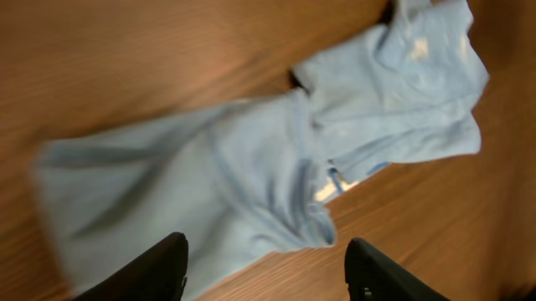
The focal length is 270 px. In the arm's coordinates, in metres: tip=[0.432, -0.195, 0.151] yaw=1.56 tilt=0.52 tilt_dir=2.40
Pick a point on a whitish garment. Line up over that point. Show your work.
Whitish garment: pixel (211, 174)
Where the gripper would land: (204, 175)
Offset right in the picture ≈ 0.006 m
Offset up in the picture ≈ 0.000 m
Picture right, in the arm's axes = (cos(yaw), sin(yaw)) = (cos(1.56), sin(1.56)) = (0.011, 1.000)
Picture up, in the arm's axes = (-sin(yaw), cos(yaw)) = (-1.000, 0.011)
Move = offset right × picture right + offset up × picture up = 0.006 × (0.011, 1.000) + 0.000 × (-1.000, 0.011) = (0.000, 0.006) m
Target = tip + move = (0.432, -0.195) + (0.000, 0.006) = (0.432, -0.189) m
Distance to move = √(0.000² + 0.006²) = 0.006 m
Lined up already (within 0.02 m)? 0.006 < 0.02, so yes
